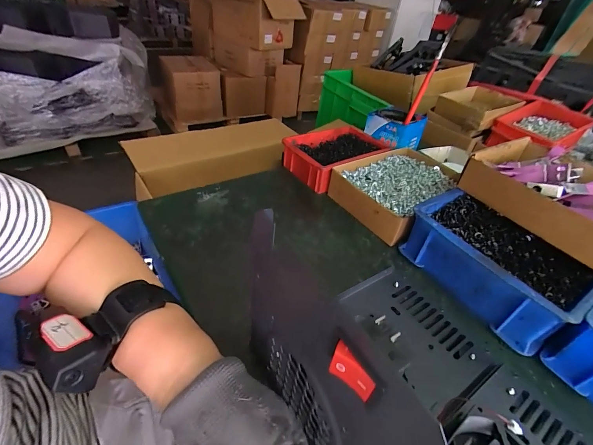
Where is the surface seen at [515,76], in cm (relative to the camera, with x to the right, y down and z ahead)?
(61.4, -40.9, 83.9)

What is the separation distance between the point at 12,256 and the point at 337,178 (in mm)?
426

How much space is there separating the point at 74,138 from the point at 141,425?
2.345 metres

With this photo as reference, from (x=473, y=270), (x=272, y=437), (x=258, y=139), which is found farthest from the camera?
(x=258, y=139)

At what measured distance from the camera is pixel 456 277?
40.0 cm

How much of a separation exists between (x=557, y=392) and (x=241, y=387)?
0.349 meters

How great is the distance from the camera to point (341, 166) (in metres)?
0.541

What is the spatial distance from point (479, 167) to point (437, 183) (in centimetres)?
11.6

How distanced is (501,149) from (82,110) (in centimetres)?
245.3

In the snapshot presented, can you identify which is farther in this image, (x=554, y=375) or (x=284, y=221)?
(x=284, y=221)

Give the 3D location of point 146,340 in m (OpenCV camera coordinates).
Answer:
(-0.113, 0.089, 0.227)

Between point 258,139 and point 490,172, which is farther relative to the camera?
point 258,139

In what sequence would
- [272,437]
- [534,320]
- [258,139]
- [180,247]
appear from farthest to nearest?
[258,139], [180,247], [534,320], [272,437]

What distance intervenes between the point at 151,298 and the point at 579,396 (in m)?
0.447

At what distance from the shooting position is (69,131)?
205.2 centimetres

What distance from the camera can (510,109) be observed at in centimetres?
77.4

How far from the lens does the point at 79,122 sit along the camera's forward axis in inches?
81.18

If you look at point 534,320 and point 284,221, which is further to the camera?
point 284,221

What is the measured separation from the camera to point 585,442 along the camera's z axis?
278 mm

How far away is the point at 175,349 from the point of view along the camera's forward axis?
221mm

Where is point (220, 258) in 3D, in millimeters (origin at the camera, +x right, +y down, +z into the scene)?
(-106, 50, 416)

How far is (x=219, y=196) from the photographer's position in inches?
20.55

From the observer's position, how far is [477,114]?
699 mm
